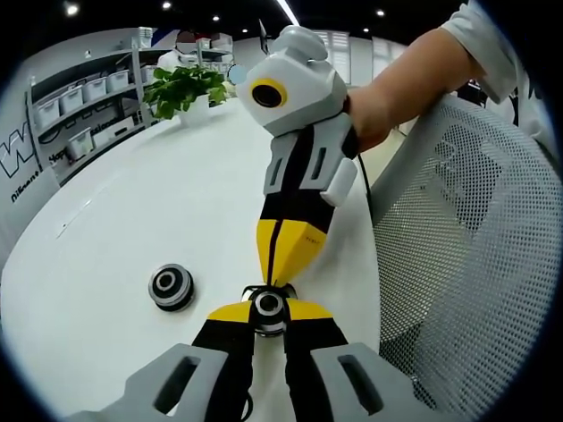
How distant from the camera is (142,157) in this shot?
17.41 inches

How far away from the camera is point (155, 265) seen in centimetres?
16.3

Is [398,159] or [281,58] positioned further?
[398,159]

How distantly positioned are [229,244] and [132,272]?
12.0 centimetres

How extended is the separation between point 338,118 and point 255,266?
14.3 centimetres

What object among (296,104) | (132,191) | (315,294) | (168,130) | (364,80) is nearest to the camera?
(296,104)

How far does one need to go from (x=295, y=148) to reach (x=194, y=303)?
0.15m

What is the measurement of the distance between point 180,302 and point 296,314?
0.10 m

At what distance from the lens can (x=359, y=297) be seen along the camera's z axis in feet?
0.46

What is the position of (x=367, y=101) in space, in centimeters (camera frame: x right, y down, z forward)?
(8.5, -10.7, 14.8)

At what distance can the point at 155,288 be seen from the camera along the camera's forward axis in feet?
0.40

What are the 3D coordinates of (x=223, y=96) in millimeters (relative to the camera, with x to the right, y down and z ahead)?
(-223, -455, 623)

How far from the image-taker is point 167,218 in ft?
0.73

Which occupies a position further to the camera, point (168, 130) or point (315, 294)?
point (168, 130)

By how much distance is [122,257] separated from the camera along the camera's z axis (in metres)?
0.17

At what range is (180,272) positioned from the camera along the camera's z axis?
0.453ft

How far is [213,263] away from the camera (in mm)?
169

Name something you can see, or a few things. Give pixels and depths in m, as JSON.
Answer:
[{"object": "small metal wheel", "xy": [267, 306], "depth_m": 0.124}]
